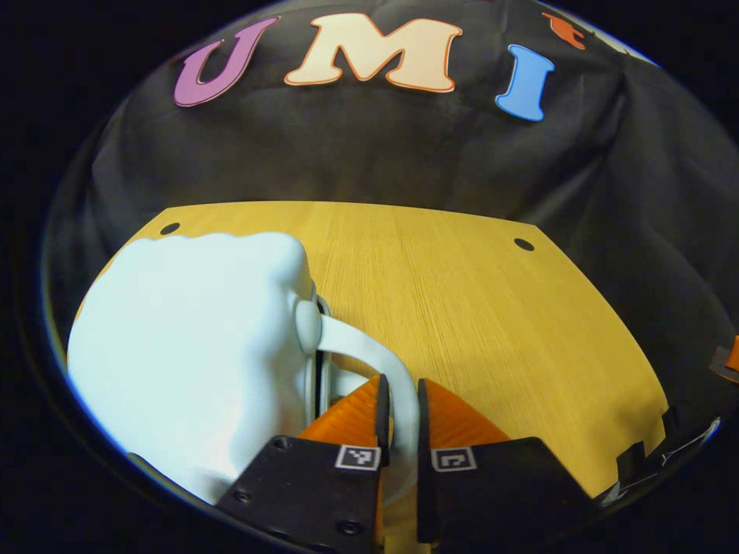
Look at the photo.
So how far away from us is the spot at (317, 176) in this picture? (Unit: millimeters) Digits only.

494

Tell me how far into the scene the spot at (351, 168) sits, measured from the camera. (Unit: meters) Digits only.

0.487

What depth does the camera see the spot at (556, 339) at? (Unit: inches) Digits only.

8.7

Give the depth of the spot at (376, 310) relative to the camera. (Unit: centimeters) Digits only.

25.5

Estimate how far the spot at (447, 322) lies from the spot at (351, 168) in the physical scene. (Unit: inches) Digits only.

16.5

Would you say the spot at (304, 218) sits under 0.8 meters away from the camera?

Yes

